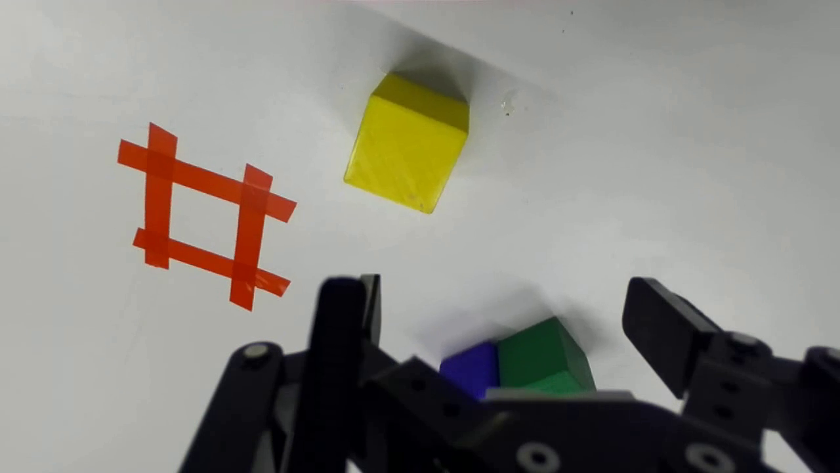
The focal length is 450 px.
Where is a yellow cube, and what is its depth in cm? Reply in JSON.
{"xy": [415, 122], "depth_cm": 21.2}
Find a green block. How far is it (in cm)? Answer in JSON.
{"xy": [543, 365], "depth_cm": 29.7}
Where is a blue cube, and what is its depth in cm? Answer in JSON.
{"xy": [470, 366], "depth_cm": 33.2}
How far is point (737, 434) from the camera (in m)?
0.078
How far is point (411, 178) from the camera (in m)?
0.228
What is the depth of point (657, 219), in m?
0.278
